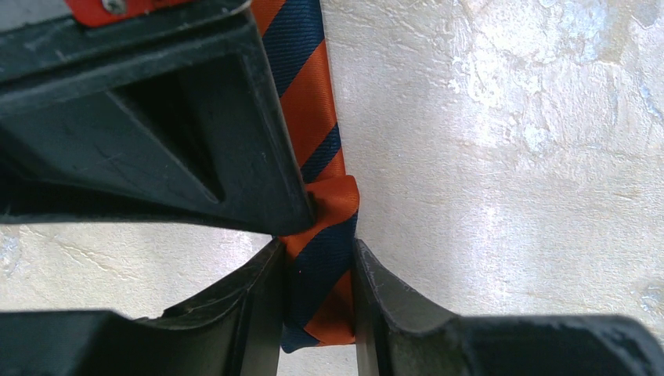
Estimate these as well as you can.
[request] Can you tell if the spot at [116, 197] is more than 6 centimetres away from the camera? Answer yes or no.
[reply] yes
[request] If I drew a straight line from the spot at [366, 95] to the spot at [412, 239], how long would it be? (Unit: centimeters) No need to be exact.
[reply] 7 centimetres
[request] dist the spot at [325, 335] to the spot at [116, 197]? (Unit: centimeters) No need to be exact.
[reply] 9 centimetres
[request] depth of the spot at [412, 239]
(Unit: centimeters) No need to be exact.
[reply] 15 centimetres
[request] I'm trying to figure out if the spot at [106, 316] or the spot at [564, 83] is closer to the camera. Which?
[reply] the spot at [106, 316]
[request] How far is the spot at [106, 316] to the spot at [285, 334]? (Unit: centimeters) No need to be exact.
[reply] 11 centimetres
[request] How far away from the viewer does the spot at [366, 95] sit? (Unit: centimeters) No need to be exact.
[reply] 14 centimetres
